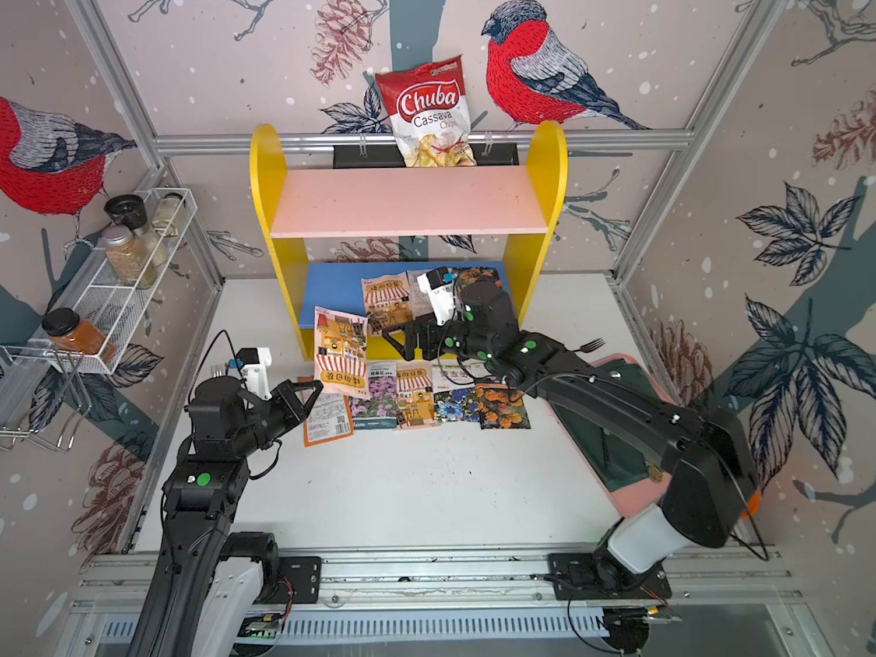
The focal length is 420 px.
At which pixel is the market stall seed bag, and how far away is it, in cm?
(415, 394), 98.6 cm
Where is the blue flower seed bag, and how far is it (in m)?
(445, 410), 0.955 m
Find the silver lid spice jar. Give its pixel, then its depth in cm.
(125, 253), 72.2 cm
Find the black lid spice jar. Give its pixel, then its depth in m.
(130, 210), 0.742 m
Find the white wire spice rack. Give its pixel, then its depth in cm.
(92, 332), 65.3 cm
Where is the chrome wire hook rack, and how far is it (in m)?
(42, 397), 0.693 m
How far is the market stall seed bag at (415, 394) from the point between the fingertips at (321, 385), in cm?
31.4
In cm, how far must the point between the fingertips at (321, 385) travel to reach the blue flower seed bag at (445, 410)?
34.2
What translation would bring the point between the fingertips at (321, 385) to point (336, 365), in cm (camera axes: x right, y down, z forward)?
2.0, -3.0, 3.4
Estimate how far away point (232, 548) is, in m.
0.651
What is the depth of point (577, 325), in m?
1.120
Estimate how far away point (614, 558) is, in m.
0.640
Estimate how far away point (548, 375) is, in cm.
55.2
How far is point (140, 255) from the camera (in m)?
0.749
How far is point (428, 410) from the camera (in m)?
0.960
